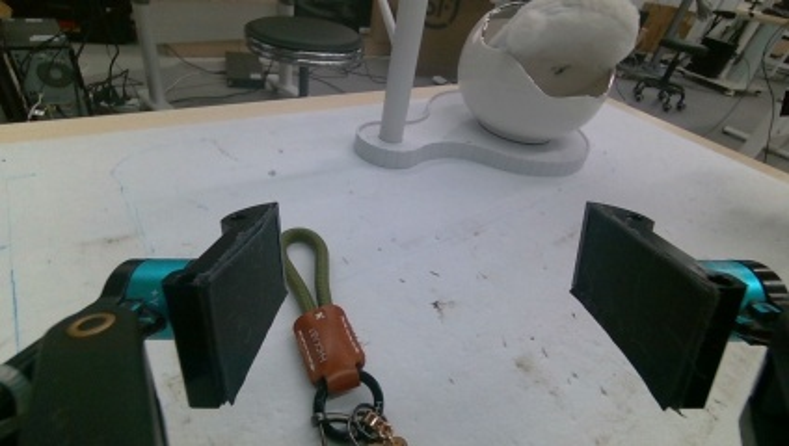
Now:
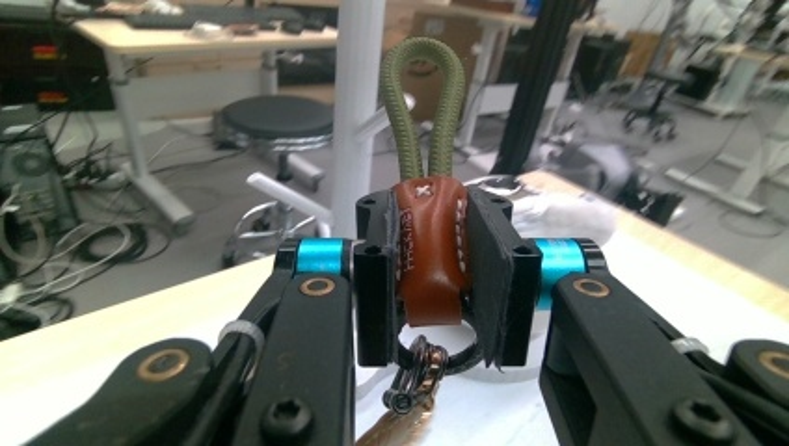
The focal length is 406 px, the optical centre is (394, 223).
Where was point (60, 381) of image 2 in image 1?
[154, 128]
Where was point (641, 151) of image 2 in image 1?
hidden
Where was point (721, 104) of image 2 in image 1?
[732, 82]
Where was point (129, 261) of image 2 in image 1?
hidden
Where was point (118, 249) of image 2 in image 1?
hidden
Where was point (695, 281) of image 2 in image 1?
[697, 147]
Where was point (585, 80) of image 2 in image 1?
hidden
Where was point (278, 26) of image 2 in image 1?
out of view
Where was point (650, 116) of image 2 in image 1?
[660, 86]
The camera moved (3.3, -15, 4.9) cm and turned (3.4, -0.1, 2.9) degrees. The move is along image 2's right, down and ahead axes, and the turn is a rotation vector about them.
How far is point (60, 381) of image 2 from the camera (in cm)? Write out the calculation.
Match in image 1: (154, 128)
Lens distortion: small
With the camera's turn undone = (154, 128) rotated by (-3.4, 0.1, -2.9) degrees = (154, 165)
Parallax in y = 165 - 381 = -216 px
Pixels from centre = 165 - 223 = -58 px
Depth = (focal length · move down - pixels from centre · move ahead) / parallax = (406 · (-15) - (-58) · 4.9) / (-216) = (-6090 - (-284.2)) / (-216) = -5805.8 / (-216) = 26.9 cm
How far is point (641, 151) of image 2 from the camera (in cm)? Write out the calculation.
Match in image 1: hidden, so can't triangulate
Depth by eye ≈ 274.0 cm
